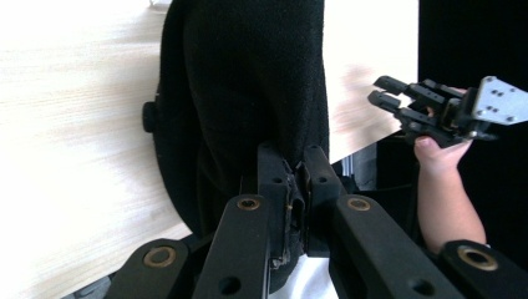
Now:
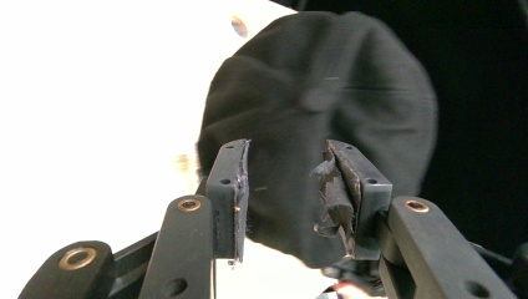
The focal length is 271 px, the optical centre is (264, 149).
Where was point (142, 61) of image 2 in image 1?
out of view
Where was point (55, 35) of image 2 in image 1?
out of view
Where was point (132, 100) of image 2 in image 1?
out of view
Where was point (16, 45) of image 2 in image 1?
out of view
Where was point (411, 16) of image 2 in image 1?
out of view
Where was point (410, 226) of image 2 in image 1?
on the gripper
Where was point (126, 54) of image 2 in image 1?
out of view
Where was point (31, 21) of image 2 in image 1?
out of view
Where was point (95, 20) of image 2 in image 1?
out of view
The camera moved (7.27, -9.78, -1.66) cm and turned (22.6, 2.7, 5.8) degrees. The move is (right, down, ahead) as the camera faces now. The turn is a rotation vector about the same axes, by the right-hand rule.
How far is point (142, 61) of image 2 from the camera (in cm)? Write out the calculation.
Same point in image 1: out of view, so can't triangulate
Depth ≈ 36.7 cm
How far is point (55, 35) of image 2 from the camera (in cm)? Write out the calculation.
Same point in image 1: out of view, so can't triangulate
Depth ≈ 30.3 cm
